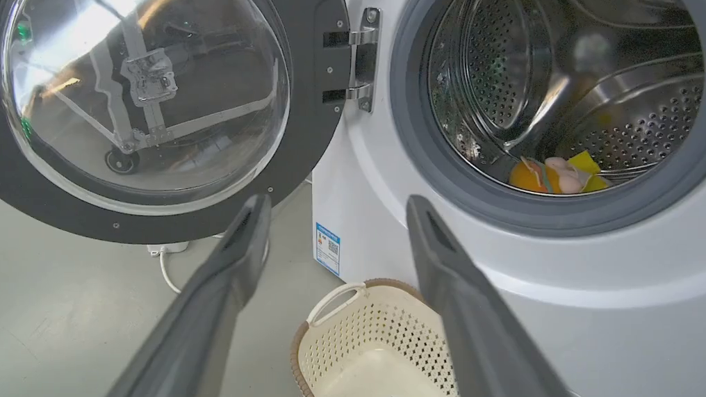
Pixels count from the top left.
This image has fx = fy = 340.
pixel (671, 121) observed depth = 22.7 in
which nearer pixel (670, 206) or pixel (543, 187) = pixel (670, 206)
distance from camera to pixel (420, 144) = 19.0 in
viewer distance to pixel (137, 35) = 12.0 in
pixel (166, 240) range from camera = 18.5 in
pixel (103, 76) camera depth = 12.2 in
